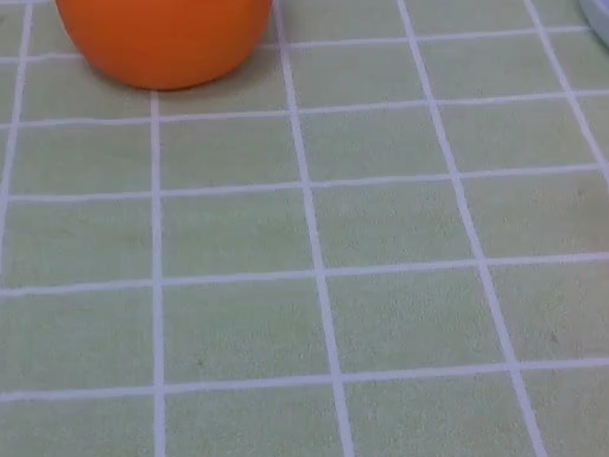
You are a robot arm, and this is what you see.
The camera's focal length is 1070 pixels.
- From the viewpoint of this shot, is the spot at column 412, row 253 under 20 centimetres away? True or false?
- False
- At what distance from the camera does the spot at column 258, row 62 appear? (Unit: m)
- 0.394 metres
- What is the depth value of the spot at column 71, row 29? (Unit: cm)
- 36.5 centimetres
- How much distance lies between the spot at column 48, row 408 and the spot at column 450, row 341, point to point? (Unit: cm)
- 11.1 centimetres
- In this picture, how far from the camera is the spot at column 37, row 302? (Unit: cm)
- 30.4 centimetres
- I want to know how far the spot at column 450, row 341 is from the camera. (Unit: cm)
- 29.9 centimetres
